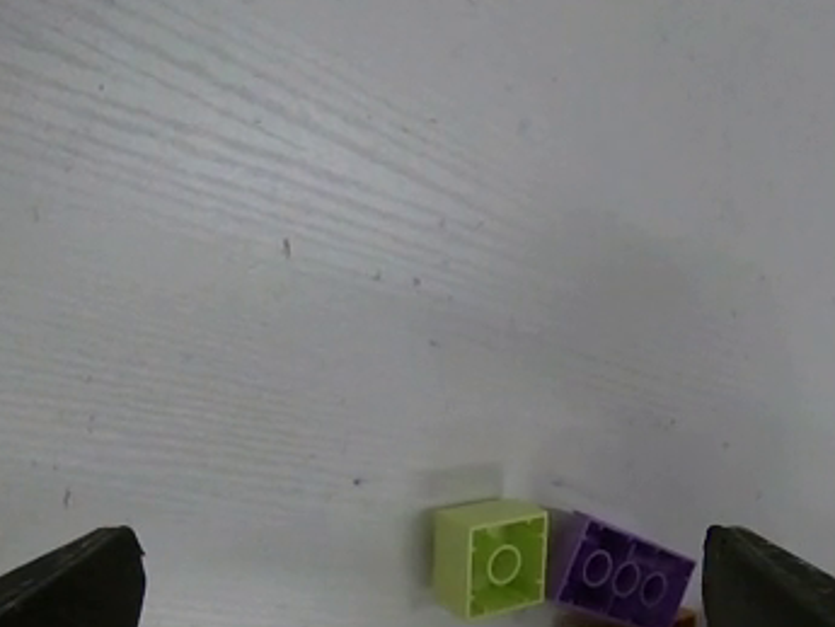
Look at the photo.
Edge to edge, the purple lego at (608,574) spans 30 millimeters.
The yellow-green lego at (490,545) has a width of 37 millimeters.
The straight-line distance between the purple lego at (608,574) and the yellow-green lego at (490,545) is 55 millimeters.
